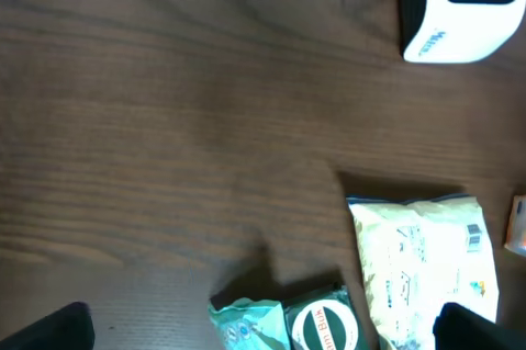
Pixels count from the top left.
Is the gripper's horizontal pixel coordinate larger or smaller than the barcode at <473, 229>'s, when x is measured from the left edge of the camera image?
smaller
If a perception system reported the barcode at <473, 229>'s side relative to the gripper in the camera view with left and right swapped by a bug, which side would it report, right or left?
left
